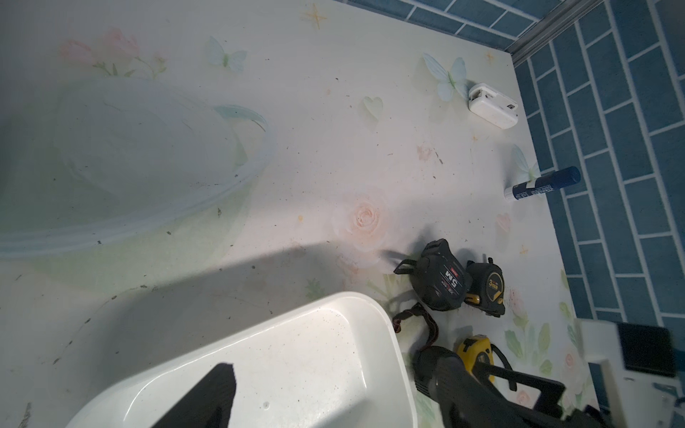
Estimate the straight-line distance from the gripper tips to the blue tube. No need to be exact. 448 mm.
